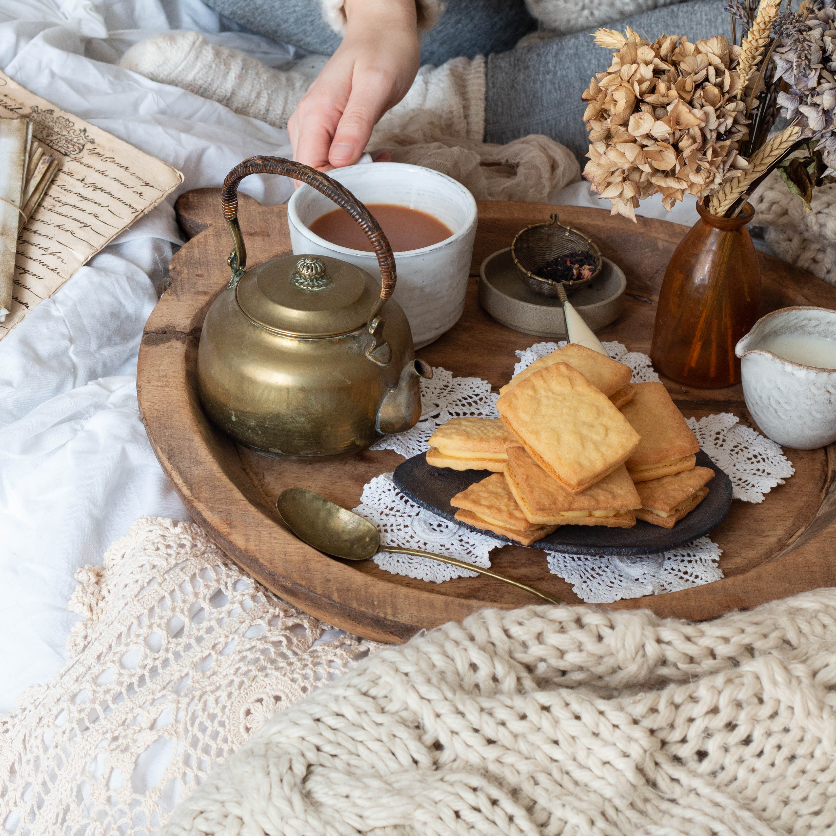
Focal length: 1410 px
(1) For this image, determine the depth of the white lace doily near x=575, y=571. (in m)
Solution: about 0.691 m
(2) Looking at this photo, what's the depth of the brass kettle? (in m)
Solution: about 0.715 m
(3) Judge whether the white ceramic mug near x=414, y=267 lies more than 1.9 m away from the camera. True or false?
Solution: false
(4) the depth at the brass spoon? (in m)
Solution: about 0.697 m
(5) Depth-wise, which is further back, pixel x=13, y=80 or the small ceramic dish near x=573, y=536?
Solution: pixel x=13, y=80
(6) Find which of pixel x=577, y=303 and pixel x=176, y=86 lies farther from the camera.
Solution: pixel x=176, y=86
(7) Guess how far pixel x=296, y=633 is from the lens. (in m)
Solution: about 0.677 m
